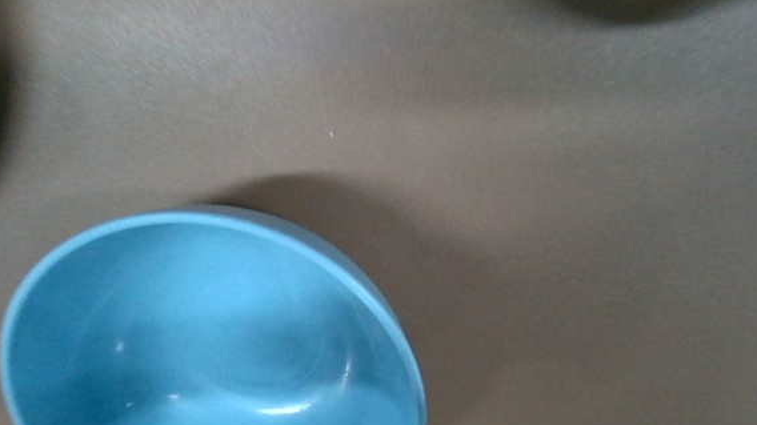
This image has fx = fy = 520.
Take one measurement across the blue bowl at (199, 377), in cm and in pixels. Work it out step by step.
Actual size ≈ 13.2 cm
Edge pixels: (0, 385), (423, 385)
Size in the image = 423 - 0 = 423 px
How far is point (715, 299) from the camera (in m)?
0.194
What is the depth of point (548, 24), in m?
0.159
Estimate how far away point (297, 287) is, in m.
0.194
